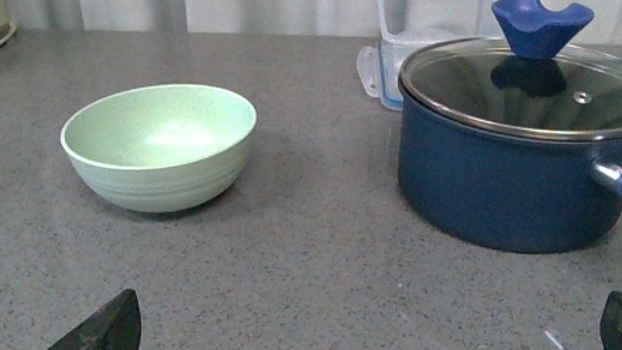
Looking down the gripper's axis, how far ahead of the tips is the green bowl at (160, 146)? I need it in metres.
0.330 meters.
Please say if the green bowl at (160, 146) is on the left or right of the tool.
Left.
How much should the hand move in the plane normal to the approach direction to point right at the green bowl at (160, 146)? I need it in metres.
Left by 0.133 meters, down by 0.135 meters.
